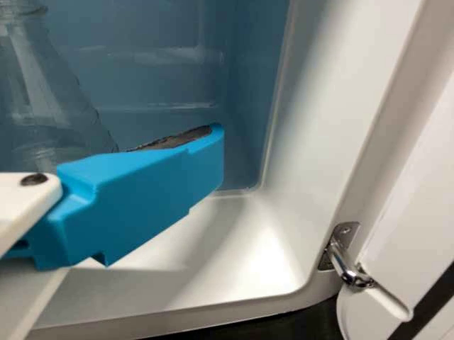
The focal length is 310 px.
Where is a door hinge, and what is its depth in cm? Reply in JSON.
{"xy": [336, 258], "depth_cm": 14.2}
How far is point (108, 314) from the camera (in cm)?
14.9
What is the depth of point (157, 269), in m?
0.170
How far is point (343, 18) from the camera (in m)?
0.114
